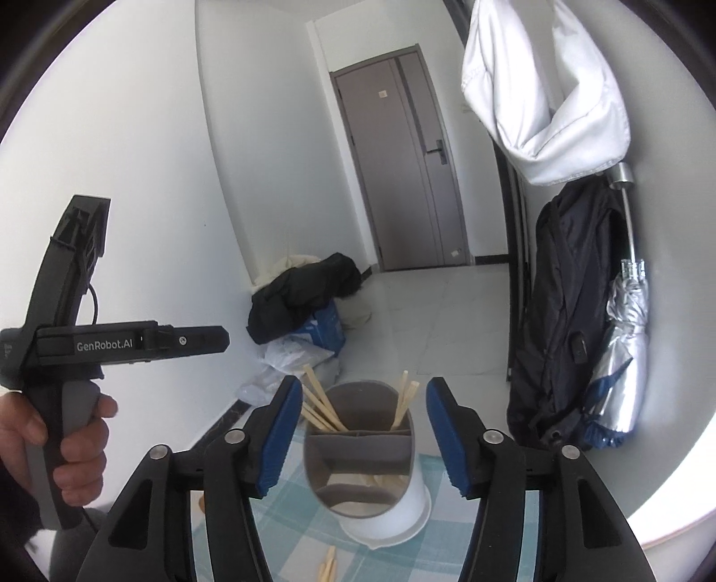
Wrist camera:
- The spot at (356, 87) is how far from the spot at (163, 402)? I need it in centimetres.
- ~264.5 centimetres
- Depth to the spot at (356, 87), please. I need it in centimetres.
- ~185.4 centimetres
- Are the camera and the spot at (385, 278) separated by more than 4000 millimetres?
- No
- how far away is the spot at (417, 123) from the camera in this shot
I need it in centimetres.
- ~186.9 centimetres
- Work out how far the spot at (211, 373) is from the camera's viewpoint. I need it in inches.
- ~40.9 inches
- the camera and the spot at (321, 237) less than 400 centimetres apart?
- Yes
